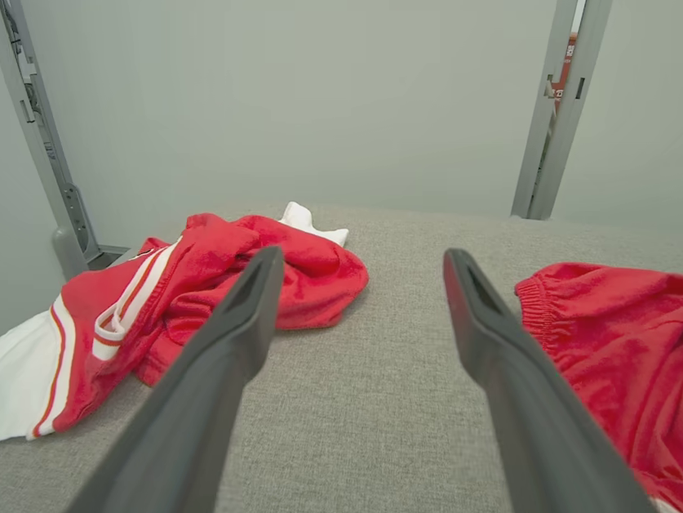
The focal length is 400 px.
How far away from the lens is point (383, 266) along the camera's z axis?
1.206 feet

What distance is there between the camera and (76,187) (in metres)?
0.910

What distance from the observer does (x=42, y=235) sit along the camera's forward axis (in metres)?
0.671

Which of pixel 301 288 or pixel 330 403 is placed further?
pixel 301 288

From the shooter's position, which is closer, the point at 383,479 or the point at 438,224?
the point at 383,479

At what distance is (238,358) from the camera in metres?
0.078

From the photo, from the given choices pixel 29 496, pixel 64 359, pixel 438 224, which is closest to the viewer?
pixel 29 496

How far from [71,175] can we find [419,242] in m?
0.865

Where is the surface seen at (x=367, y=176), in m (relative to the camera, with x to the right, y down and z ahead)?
(0.053, -0.159, 0.782)

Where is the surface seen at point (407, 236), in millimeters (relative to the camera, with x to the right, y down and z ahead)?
(71, -22, 423)

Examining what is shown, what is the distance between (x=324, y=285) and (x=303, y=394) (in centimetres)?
8.6

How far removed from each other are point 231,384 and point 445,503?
0.178m

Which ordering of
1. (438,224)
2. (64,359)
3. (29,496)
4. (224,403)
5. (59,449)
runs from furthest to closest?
(438,224) → (64,359) → (59,449) → (29,496) → (224,403)

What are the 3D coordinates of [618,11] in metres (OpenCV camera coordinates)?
(0.429, -0.377, 0.576)

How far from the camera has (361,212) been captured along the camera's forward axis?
18.96 inches

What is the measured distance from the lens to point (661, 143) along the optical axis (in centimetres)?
66.1

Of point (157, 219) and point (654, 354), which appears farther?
point (157, 219)

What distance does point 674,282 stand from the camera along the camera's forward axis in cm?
26.6

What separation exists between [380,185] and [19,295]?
656mm

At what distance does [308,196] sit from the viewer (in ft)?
2.681

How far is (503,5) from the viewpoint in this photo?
1.961 feet

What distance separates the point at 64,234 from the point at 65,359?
0.535 metres

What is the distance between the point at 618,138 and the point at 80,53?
101.0cm
